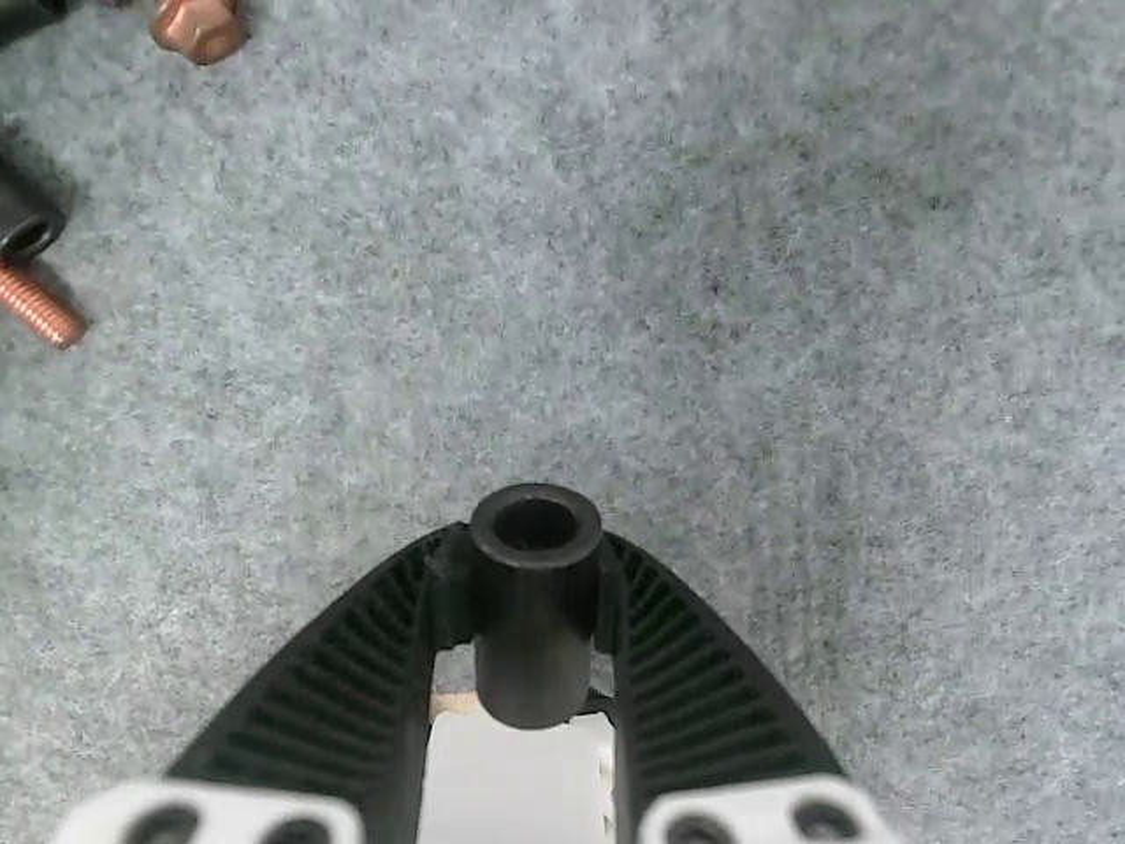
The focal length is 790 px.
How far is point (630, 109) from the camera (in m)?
0.191
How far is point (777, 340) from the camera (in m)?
0.205
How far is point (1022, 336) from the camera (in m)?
0.206
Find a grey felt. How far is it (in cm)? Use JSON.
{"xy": [756, 271], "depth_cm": 20.1}
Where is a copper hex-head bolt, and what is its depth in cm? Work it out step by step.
Position in the image: (204, 30)
Edge pixels: (152, 32), (246, 32)
Size in the image = 246 - 152 = 94 px
Physical size ≈ 2.0 cm
Depth = focal length × physical size / size in the image = 790 × 2.0 / 94 = 16.8 cm
